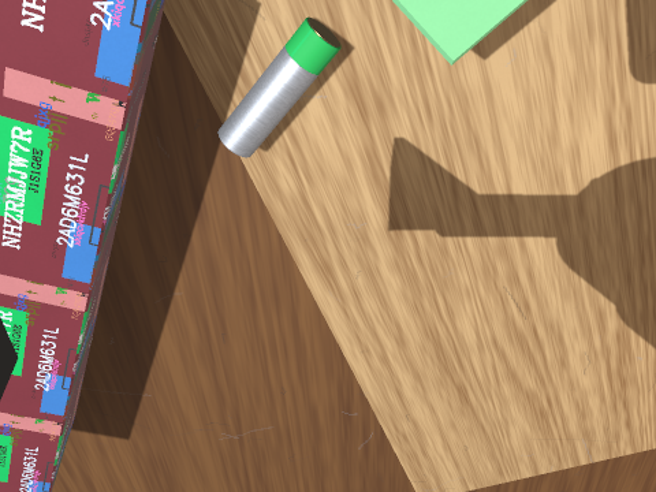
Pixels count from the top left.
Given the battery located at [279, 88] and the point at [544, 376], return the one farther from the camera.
The point at [544, 376].
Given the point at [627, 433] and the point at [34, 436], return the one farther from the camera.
The point at [627, 433].
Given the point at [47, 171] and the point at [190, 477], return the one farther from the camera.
The point at [190, 477].
